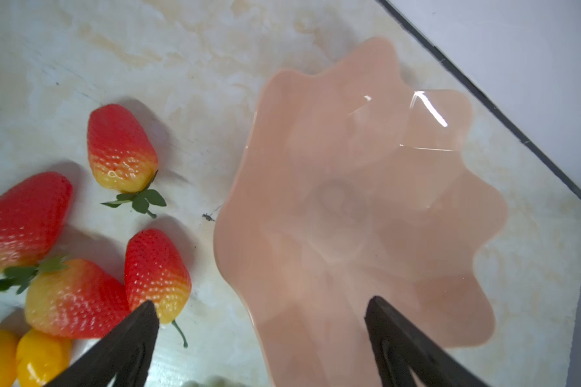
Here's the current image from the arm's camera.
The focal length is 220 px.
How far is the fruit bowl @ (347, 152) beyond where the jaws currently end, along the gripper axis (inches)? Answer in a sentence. To be level with the fruit bowl @ (347, 152), the gripper must still advance 5.9 in.
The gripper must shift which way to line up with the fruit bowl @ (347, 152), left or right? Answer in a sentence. Horizontally, the fruit bowl @ (347, 152) is offset from the gripper to the right.
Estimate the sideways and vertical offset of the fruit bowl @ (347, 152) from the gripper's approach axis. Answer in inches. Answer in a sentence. The in-plane displacement from the gripper axis to the fruit bowl @ (347, 152) amounts to 3.3 in right and 0.8 in up.
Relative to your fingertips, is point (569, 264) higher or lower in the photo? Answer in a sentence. Point (569, 264) is higher in the photo.
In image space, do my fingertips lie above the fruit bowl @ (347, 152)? No.
